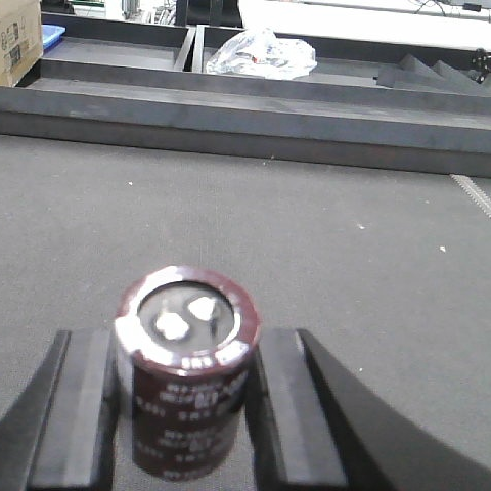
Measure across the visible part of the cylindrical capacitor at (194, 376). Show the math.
Physical span ≈ 2.6 cm
Opposite edges: (117, 358), (244, 388)
Apparent span = √((244 − 117)² + (388 − 358)²) = 130 px
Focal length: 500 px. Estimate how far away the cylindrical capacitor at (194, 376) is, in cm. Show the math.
Distance = focal length × physical span ÷ apparent span = 500 × 2.6 ÷ 130 = 10.0 cm
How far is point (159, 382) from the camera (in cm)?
9.7
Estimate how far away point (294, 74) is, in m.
1.368
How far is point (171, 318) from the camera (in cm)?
10.4
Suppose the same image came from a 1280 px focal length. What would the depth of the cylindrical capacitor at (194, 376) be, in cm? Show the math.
Distance = focal length × physical span ÷ apparent span = 1280 × 2.6 ÷ 130 = 25.6 cm
